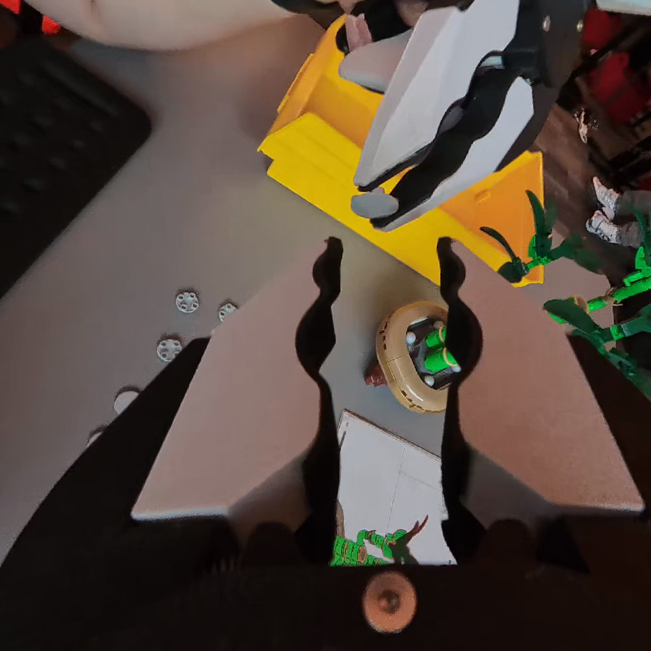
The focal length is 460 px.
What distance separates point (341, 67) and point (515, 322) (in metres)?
0.14

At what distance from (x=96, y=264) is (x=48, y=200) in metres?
0.05

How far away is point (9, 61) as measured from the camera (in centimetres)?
33.0

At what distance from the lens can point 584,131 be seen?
2.71 metres

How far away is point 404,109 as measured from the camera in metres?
0.14

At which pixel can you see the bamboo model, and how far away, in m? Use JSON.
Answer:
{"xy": [422, 354], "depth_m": 0.389}

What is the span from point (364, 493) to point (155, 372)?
0.18 metres

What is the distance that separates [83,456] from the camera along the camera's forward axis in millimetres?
80

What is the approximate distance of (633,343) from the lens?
2.06m

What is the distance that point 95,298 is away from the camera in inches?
13.09

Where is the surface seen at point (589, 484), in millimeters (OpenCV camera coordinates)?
(38, 22, 63)

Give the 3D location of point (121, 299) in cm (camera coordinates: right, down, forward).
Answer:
(-13.4, -2.2, 34.1)

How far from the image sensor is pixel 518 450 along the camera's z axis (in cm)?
6.9

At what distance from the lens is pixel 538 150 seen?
2.35m

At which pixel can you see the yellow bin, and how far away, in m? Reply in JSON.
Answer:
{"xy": [324, 149], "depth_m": 0.377}

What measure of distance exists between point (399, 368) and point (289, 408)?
0.991 feet
